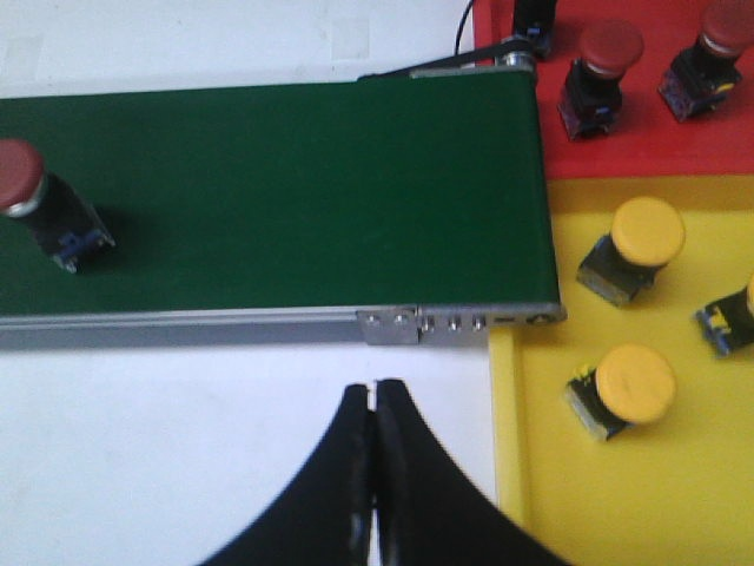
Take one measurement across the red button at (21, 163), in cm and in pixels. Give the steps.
Real size ≈ 3.2 cm
Edge pixels: (21, 139), (21, 202)
Apparent size = 202 - 139 = 63 px
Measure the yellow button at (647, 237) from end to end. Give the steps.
Real size ≈ 3.8 cm
Edge pixels: (647, 197), (647, 265)
Apparent size = 265 - 197 = 68 px
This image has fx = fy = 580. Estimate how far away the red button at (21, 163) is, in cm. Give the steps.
Distance = focal length * real size / apparent size = 580 * 3.2 / 63 = 29.5 cm
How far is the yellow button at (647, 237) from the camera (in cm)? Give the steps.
Distance = focal length * real size / apparent size = 580 * 3.8 / 68 = 32.4 cm
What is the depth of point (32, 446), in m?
0.376
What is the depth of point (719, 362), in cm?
35.7
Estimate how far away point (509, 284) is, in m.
0.316
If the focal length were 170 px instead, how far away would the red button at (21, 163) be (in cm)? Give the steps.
Distance = focal length * real size / apparent size = 170 * 3.2 / 63 = 8.6 cm
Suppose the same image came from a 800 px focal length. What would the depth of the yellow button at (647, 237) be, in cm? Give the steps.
Distance = focal length * real size / apparent size = 800 * 3.8 / 68 = 44.7 cm
